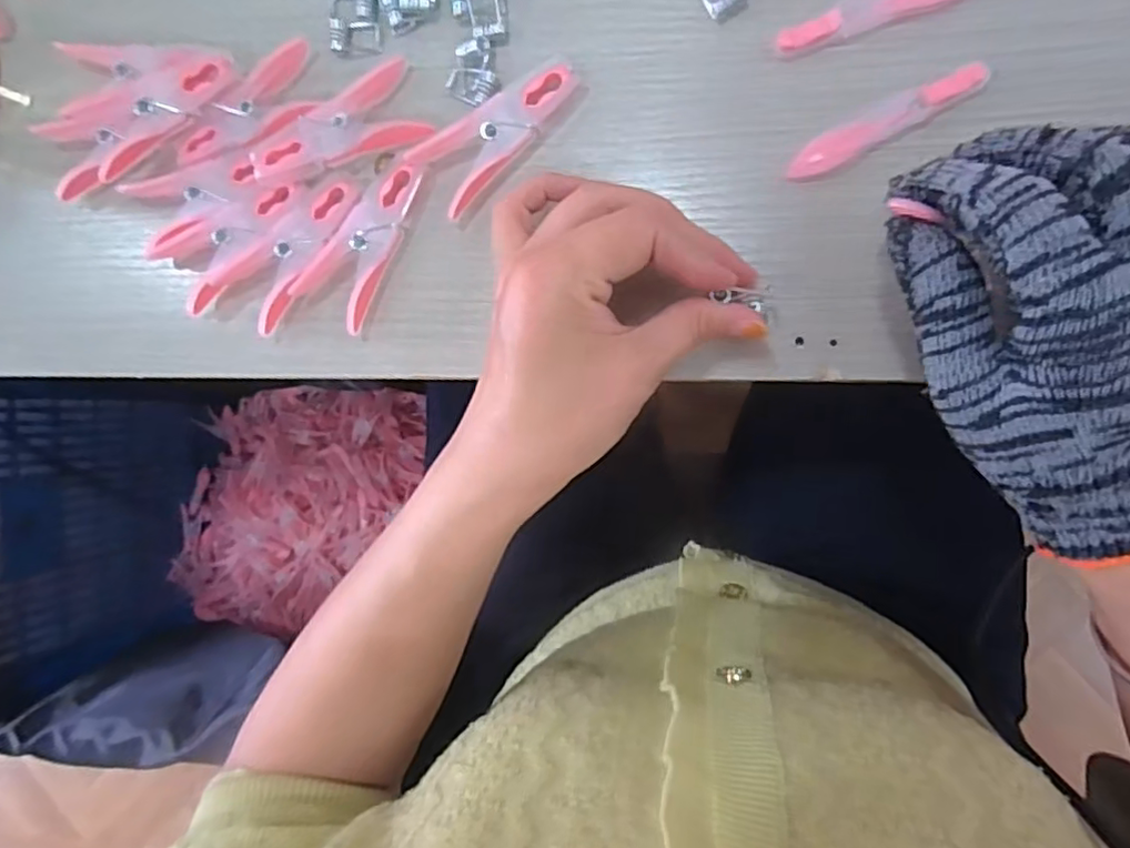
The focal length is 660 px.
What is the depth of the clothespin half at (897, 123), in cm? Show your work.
Edges: (786, 174), (988, 67)
Physical size ~ 9.0 cm
Apparent size = sqrt((988 - 786)**2 + (174 - 67)**2) = 229 px
Depth = focal length * physical size / apparent size = 660 * 9.0 / 229 = 25.9 cm
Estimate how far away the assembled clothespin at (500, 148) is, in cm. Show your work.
Edges: (428, 165), (565, 62)
Physical size ~ 7.3 cm
Apparent size = sqrt((565 - 428)**2 + (165 - 62)**2) = 171 px
Depth = focal length * physical size / apparent size = 660 * 7.3 / 171 = 28.2 cm
